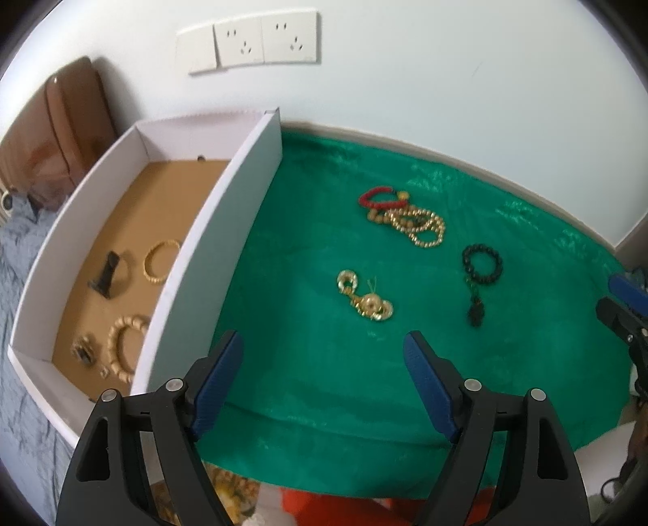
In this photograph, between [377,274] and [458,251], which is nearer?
[377,274]

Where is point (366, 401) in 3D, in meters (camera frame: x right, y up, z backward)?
(0.045, -0.136, -0.228)

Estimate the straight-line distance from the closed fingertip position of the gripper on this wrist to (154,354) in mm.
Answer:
130

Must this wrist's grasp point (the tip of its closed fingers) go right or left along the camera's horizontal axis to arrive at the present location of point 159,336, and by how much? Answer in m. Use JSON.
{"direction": "left", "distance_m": 0.123}

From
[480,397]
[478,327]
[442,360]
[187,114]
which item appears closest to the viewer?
[480,397]

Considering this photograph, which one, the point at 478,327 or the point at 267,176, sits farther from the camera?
the point at 267,176

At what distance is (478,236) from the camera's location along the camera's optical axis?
0.34m

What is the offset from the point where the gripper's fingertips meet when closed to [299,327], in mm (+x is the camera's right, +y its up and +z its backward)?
(-25, -29, -135)

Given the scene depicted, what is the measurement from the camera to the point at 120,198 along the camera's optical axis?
1.156 feet

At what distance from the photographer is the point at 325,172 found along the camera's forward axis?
0.39 m

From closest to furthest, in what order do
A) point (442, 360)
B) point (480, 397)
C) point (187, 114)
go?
point (480, 397) < point (442, 360) < point (187, 114)

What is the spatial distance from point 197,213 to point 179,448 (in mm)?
353

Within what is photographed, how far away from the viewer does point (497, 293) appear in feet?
0.97

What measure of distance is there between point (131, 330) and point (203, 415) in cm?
27.4

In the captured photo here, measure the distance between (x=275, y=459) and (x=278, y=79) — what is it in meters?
0.51

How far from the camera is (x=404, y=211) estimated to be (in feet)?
1.13

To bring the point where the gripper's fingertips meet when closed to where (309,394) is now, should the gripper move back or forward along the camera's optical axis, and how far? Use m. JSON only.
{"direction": "forward", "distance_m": 0.100}

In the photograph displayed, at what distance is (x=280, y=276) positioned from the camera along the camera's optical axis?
0.964 ft

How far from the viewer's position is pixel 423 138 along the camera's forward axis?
359 mm

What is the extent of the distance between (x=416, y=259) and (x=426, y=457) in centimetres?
24.7

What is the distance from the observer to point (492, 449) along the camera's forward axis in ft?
0.63

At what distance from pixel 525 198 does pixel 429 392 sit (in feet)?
1.60

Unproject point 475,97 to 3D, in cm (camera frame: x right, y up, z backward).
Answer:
(23.5, 26.3, -26.2)

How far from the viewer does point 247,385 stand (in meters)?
0.23

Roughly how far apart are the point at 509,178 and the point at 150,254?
62.1 centimetres

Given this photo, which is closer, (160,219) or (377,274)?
(377,274)

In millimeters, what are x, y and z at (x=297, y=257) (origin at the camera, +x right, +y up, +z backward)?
(-31, 14, -308)
